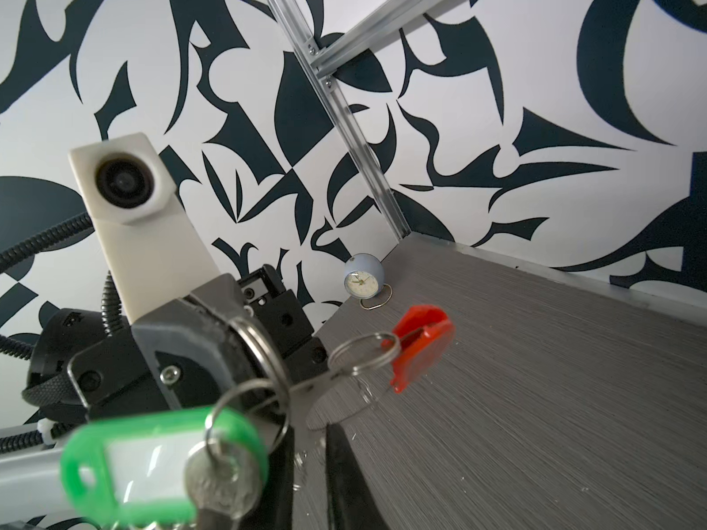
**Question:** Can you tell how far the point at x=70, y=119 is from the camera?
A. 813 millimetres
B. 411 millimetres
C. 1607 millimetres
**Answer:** B

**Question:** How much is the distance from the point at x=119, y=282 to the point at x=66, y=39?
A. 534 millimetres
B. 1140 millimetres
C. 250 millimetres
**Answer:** A

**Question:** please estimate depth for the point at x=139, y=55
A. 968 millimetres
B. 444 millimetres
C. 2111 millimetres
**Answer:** B

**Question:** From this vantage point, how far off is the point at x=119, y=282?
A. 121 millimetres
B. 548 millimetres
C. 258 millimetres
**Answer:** A

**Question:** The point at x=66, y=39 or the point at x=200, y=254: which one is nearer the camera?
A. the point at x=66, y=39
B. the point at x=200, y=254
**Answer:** B

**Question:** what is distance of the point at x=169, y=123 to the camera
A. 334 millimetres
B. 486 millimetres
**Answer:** B

